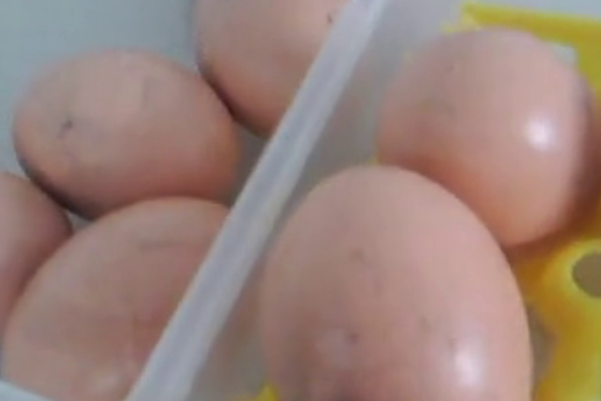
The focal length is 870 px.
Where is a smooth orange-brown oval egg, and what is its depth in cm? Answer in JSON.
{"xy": [117, 128], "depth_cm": 19.6}
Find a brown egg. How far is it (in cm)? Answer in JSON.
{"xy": [390, 300], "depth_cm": 12.5}
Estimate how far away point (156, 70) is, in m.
0.204
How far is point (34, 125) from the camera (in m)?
0.201
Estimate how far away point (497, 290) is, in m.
0.132
